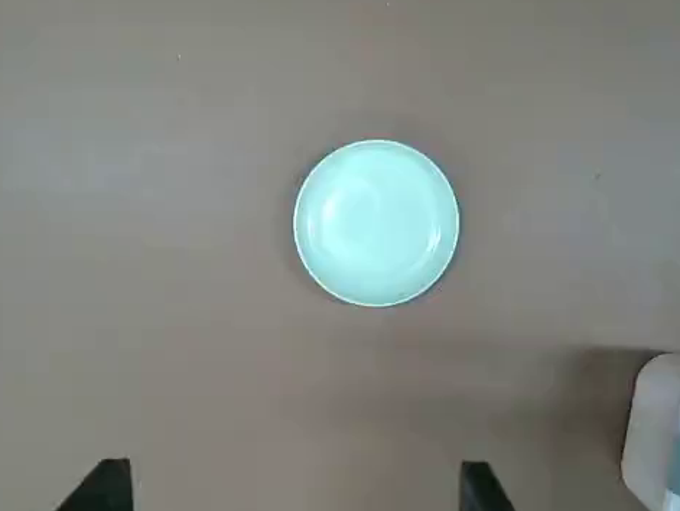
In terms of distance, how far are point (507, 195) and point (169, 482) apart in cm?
56.4

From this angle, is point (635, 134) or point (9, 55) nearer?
point (9, 55)

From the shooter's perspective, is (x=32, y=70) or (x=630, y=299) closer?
(x=32, y=70)

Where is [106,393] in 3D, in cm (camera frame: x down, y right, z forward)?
(17.4, -29.6, 69.0)

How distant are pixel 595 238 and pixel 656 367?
176mm

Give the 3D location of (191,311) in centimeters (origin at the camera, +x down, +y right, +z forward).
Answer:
(7.0, -18.6, 69.3)

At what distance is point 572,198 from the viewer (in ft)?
2.349

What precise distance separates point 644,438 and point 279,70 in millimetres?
629

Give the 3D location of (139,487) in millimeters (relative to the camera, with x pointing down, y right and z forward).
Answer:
(298, -258, 695)

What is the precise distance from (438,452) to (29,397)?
1.724ft

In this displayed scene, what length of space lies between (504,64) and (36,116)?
57.5cm

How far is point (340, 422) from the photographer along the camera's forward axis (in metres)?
0.707

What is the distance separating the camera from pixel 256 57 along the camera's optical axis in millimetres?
690

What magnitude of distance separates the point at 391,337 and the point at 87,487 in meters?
0.604

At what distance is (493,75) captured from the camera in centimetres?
70.6

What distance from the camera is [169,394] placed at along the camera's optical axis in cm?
69.4

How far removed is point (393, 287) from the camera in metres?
0.689

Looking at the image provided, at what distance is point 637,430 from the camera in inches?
27.13

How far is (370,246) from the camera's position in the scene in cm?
69.0

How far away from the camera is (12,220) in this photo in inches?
26.71
